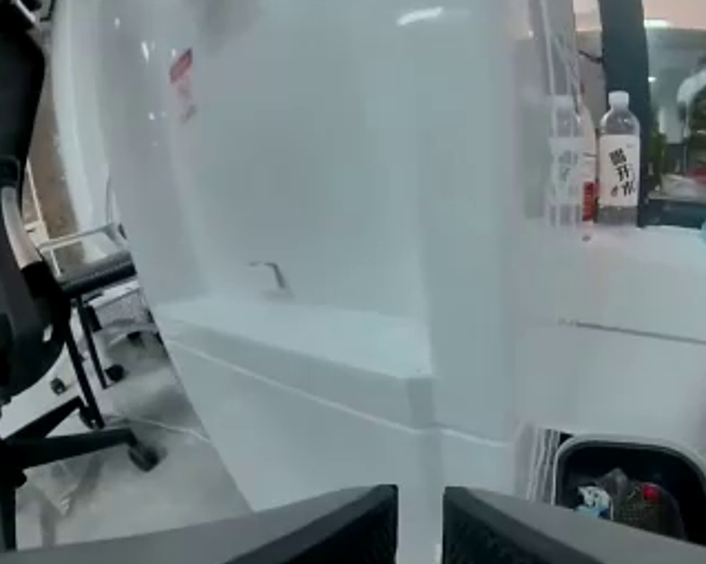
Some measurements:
Please report the distance between the lens and the spot at [494, 96]. (in cm)
7
So how far is the spot at [171, 147] from the spot at [505, 133]? (in cm)
23
Compare the depth of the spot at [171, 147] and the spot at [611, 200]; which is closer to the camera?
spot at [171, 147]
The spot at [248, 222] or the spot at [505, 133], farther from camera?
spot at [248, 222]
How far is the spot at [271, 290] beyond the spot at [514, 270] as seen from the camera? (in cm)
12
